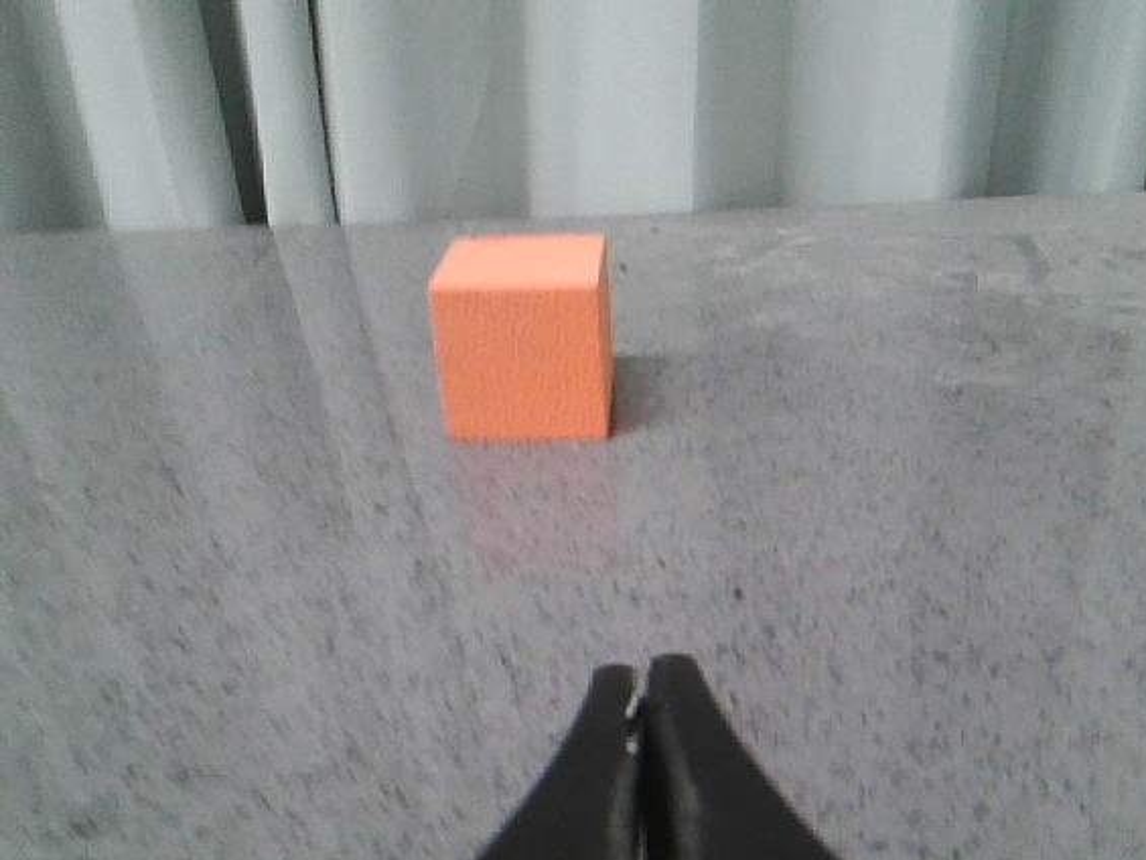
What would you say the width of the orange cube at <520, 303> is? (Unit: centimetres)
6.3 centimetres wide.
